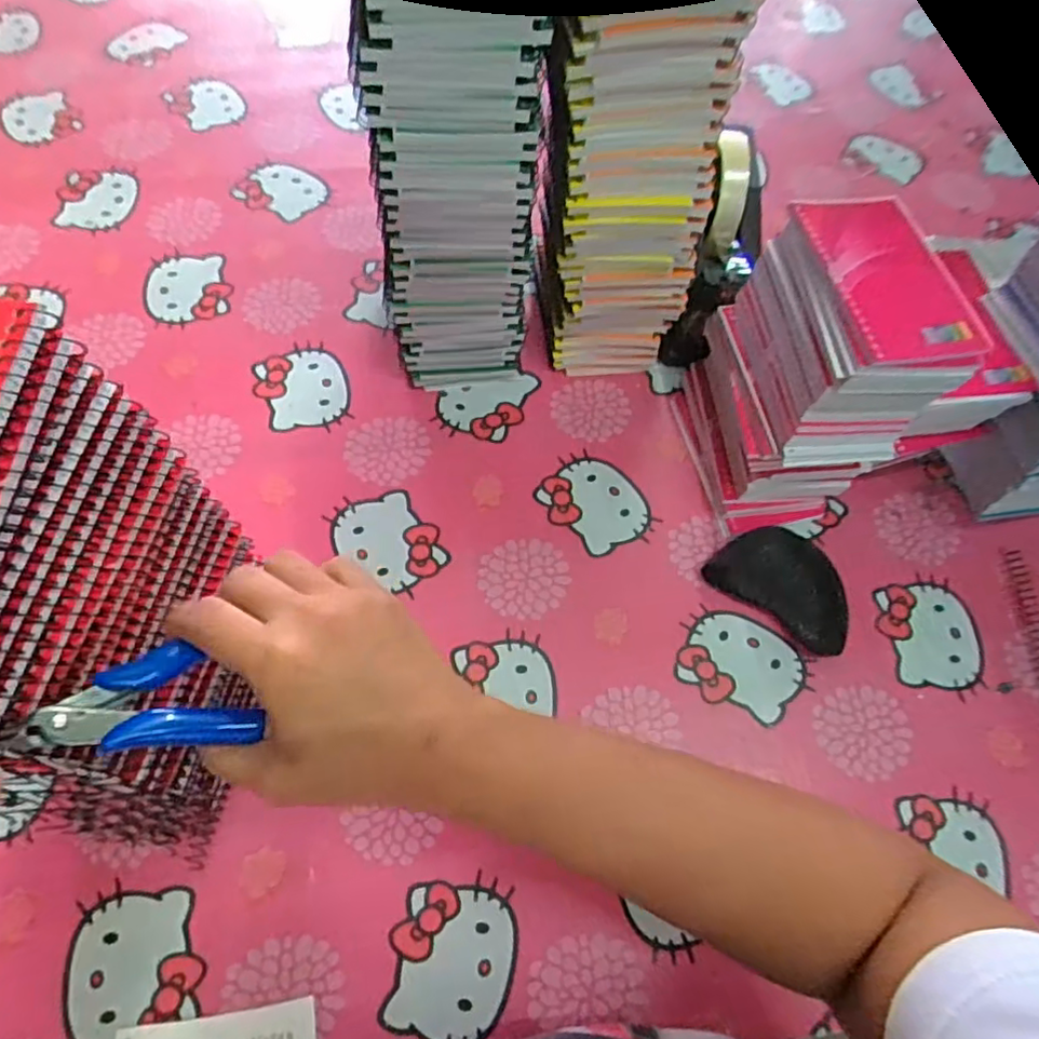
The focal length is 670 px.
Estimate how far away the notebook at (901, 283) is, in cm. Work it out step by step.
Endpoints: (792, 205), (981, 363)
Real size ≈ 15.3 cm
Apparent size = √((981 - 792)² + (363 - 205)²) = 246 px
Depth = focal length · real size / apparent size = 670 · 15.3 / 246 = 41.7 cm
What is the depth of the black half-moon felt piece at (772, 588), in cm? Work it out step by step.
Endpoints: (708, 558), (843, 651)
Real size ≈ 12.1 cm
Apparent size = √((843 - 708)² + (651 - 558)²) = 164 px
Depth = focal length · real size / apparent size = 670 · 12.1 / 164 = 49.4 cm
